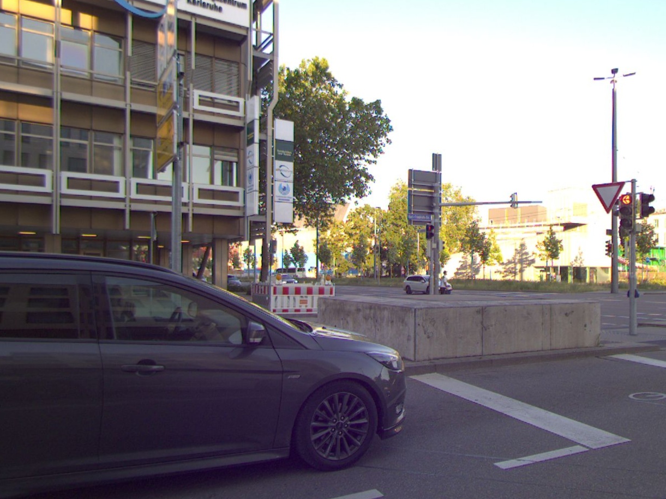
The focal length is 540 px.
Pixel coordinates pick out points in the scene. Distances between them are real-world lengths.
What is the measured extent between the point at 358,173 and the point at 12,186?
74.5 ft

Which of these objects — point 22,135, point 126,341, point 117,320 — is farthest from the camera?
point 22,135

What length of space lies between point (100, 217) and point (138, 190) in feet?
6.48

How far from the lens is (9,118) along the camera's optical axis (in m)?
22.9

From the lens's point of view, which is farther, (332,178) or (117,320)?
(332,178)

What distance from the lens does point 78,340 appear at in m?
3.18

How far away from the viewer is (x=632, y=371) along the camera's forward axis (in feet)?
22.8

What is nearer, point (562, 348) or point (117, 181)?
point (562, 348)

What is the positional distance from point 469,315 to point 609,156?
107 ft

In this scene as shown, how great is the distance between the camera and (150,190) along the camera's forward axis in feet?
81.5

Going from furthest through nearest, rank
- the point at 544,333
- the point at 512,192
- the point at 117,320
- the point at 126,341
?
the point at 512,192 > the point at 544,333 > the point at 117,320 > the point at 126,341

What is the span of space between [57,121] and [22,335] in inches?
905

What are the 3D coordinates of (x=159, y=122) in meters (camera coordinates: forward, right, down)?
(9.03, -2.73, -1.95)

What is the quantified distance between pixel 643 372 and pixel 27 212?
22799mm

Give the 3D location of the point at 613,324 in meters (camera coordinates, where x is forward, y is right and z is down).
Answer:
(13.09, 7.23, 1.87)

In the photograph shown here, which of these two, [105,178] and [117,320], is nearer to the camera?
[117,320]

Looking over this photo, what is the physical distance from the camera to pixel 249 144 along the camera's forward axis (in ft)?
81.4

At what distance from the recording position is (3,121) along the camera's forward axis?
23.7 m

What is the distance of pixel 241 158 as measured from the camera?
2561cm

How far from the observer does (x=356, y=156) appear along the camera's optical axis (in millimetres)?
34705

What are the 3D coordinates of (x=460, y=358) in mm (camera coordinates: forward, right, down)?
(7511, 1836, 1502)

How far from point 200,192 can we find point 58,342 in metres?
23.2

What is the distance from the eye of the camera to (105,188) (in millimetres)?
23055
